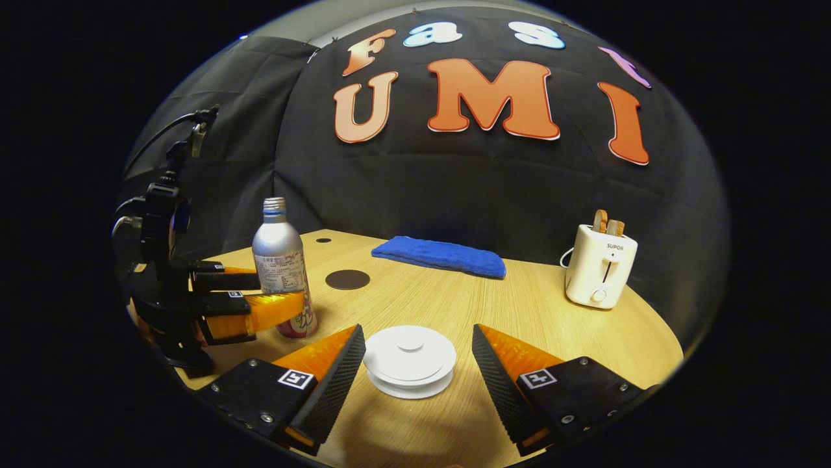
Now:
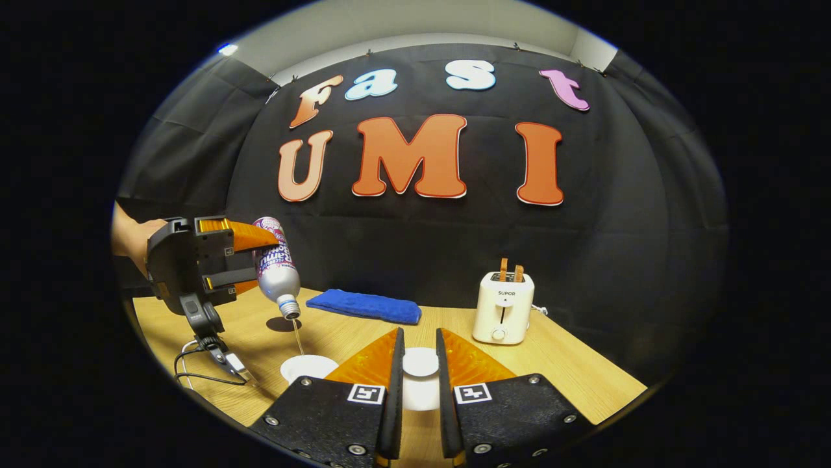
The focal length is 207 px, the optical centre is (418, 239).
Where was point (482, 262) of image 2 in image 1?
[571, 215]
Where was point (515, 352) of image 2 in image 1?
[608, 319]
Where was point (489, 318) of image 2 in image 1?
[593, 275]
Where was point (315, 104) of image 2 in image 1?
[369, 53]
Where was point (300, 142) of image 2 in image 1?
[358, 85]
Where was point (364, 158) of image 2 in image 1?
[441, 94]
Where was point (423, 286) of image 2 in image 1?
[506, 237]
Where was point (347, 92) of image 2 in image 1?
[404, 41]
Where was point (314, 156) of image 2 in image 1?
[378, 97]
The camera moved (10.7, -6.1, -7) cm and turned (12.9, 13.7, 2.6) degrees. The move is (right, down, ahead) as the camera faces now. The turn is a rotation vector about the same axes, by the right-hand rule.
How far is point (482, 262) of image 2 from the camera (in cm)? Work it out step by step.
Match in image 1: (571, 215)
Lens distortion: too large to triangulate
Depth ≈ 60.4 cm
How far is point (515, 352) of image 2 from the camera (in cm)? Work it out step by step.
Match in image 1: (608, 319)
Lens distortion: too large to triangulate
Depth ≈ 34.8 cm
